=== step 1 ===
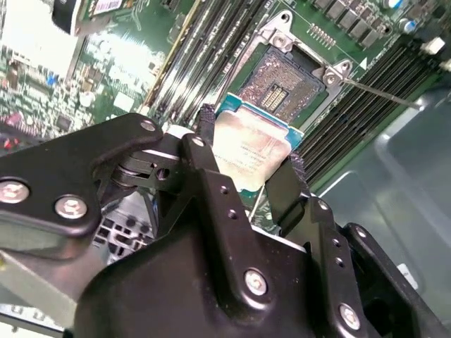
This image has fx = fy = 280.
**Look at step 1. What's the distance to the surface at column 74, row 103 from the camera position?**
22.1 cm

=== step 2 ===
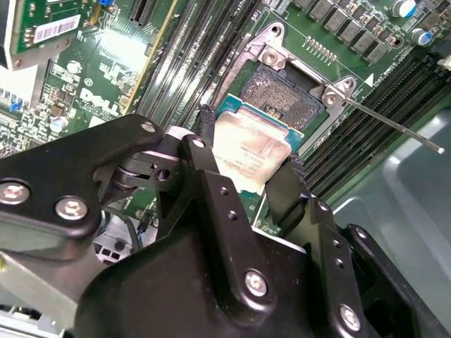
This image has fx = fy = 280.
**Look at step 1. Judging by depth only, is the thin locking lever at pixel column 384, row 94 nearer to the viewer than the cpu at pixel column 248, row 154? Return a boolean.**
false

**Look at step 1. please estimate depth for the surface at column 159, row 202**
10.7 cm

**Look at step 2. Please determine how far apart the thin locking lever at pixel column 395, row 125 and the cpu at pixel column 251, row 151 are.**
7.0 cm

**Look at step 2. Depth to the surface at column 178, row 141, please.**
11.4 cm

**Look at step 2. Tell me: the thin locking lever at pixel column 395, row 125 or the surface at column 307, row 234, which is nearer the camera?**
the surface at column 307, row 234

